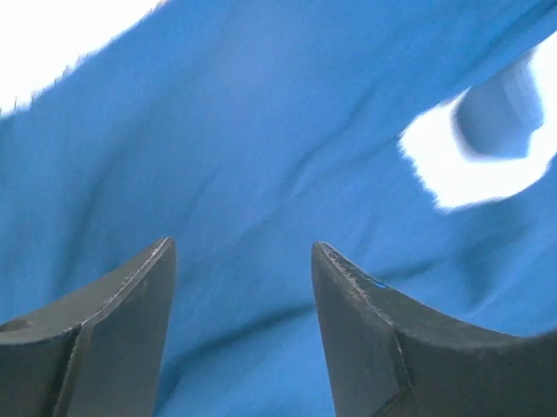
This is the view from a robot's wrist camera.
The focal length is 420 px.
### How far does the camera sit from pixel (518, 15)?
About 0.224 metres.

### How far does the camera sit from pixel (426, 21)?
About 0.215 metres.

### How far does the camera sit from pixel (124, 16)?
About 0.185 metres.

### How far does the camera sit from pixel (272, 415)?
About 0.253 metres.

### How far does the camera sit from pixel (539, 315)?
About 0.285 metres.

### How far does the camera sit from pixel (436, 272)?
About 0.255 metres.

